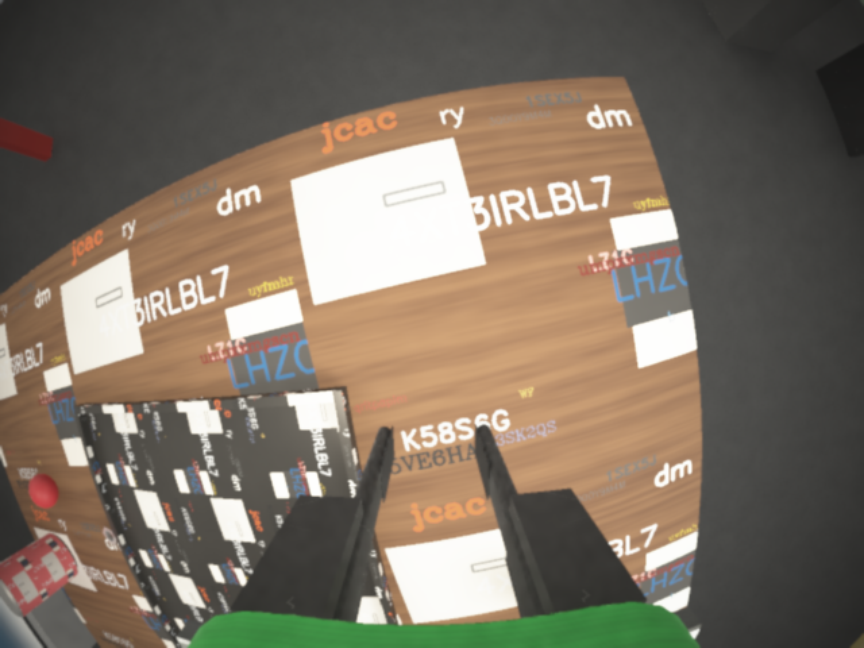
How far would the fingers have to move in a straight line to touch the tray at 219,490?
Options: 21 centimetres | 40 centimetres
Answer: 21 centimetres
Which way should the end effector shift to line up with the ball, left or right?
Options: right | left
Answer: left
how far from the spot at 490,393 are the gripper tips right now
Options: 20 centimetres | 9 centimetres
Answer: 9 centimetres
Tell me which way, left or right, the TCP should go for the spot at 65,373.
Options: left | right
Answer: left
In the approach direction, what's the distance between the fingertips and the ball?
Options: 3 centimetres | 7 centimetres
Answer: 7 centimetres
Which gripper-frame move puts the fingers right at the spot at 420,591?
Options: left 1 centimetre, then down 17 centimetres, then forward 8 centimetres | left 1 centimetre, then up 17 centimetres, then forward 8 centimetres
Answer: left 1 centimetre, then down 17 centimetres, then forward 8 centimetres
